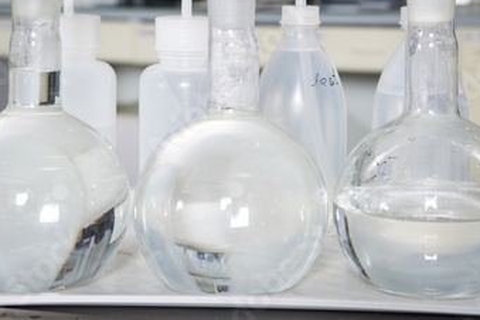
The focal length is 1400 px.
Taking pixel (20, 146) as the closer one, how much farther is the white plastic bottle @ (306, 92)? A rough figure will do.
Answer:
7 in.
I want to know how far the clear liquid in flask @ (433, 237) is from pixel (20, 146). A rough figure will do.
Answer:
11 in.
How far off is the clear liquid in flask @ (433, 237) from whoever took this picture? A rough figure will do.
Answer:
36 in.
Measure how far pixel (405, 135) and the white plastic bottle @ (306, 92) are from each other. A rough figure will do.
Answer:
7 in.
Guess how far pixel (402, 140) is from the lens. A rough figure will do.
Answer:
38 in.
Estimate how far from the lens pixel (408, 186) is. A rough figure will do.
Answer:
38 in.
What's the z-distance of pixel (405, 135) from the camera? A rough figure will do.
Answer:
38 in.
